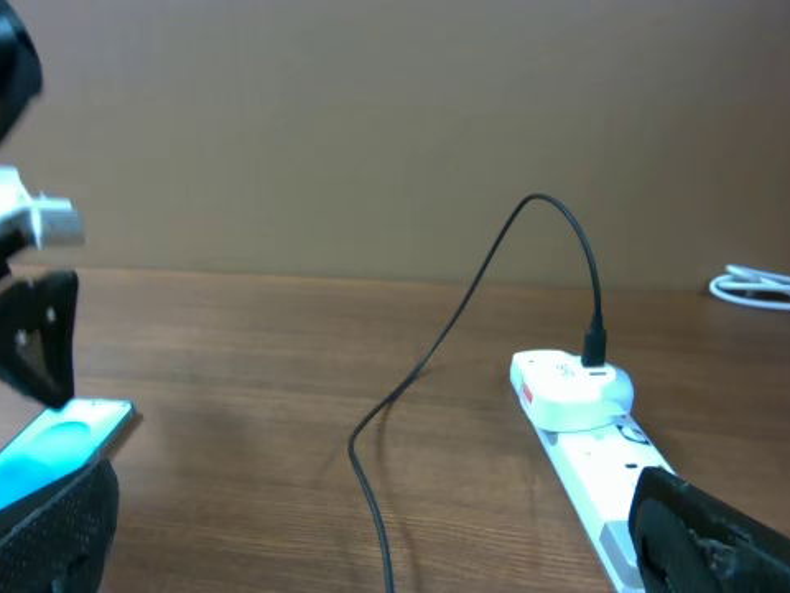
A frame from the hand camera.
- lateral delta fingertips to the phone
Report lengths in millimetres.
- Left: 218 mm.
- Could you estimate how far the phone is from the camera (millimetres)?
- 378 mm.
